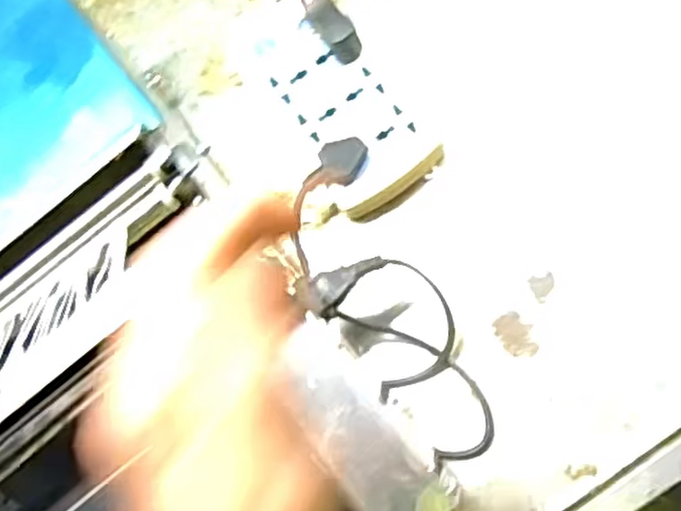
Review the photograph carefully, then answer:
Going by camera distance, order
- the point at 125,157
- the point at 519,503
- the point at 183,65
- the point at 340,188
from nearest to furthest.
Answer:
the point at 125,157 → the point at 519,503 → the point at 340,188 → the point at 183,65

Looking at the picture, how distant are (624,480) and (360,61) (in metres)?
0.36

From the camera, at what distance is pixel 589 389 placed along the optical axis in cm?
46.9

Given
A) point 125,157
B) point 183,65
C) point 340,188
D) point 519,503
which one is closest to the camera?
point 125,157

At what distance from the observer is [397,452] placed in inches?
15.44

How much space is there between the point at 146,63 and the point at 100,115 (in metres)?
0.22

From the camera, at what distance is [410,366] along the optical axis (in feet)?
1.62

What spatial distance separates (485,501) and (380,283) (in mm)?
177

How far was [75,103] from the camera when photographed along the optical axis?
0.40 m

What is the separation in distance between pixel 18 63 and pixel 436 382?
0.34 metres

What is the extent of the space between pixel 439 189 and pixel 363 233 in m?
0.07

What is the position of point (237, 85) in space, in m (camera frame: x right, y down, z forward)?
(-0.083, -0.140, 0.561)

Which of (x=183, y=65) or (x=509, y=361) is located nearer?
(x=509, y=361)

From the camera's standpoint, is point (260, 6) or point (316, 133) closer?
point (316, 133)

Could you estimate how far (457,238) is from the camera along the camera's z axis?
51.2 cm

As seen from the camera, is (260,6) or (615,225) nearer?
(615,225)

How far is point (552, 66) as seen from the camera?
0.52 metres

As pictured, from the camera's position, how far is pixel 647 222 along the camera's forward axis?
48.8 cm

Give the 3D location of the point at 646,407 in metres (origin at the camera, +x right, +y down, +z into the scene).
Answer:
(0.211, 0.104, 0.458)

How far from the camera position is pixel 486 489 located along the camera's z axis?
46.2 centimetres

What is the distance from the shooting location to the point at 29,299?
14.87 inches

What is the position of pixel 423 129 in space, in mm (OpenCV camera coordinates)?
(64, -95, 509)

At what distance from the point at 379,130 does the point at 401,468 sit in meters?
0.25
